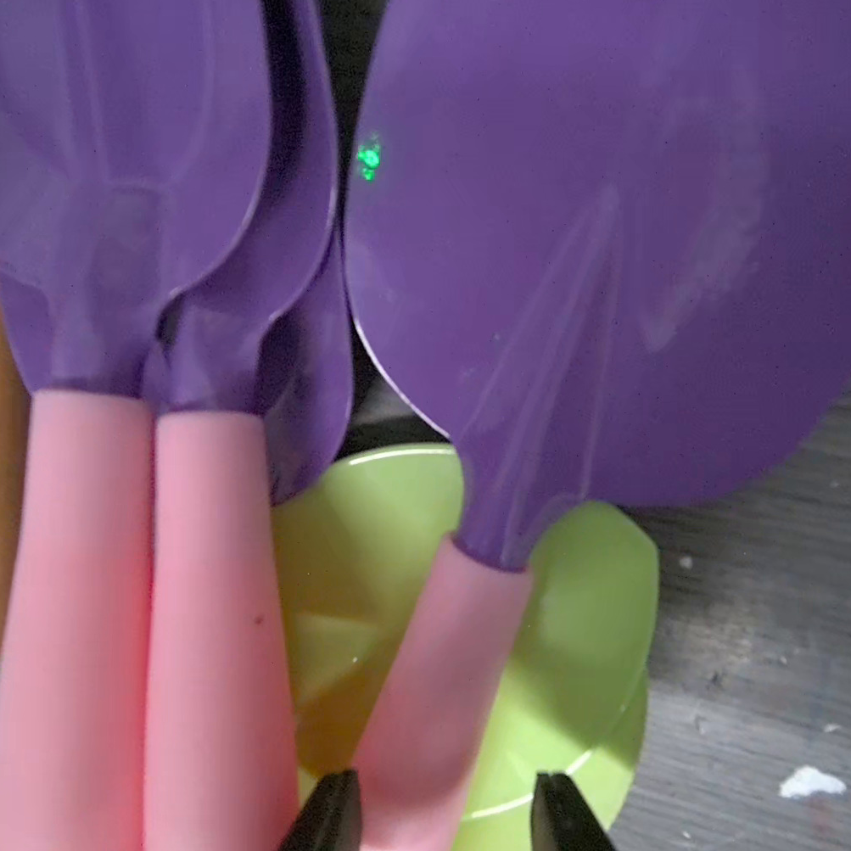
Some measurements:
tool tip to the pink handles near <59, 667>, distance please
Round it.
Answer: Around 7cm to the pink handles near <59, 667>.
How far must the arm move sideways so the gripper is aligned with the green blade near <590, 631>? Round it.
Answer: 2cm to the right, approximately.
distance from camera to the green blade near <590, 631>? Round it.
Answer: 10cm from the camera.
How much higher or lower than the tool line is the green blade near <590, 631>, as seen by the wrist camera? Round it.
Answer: Shift 2cm up to line up.
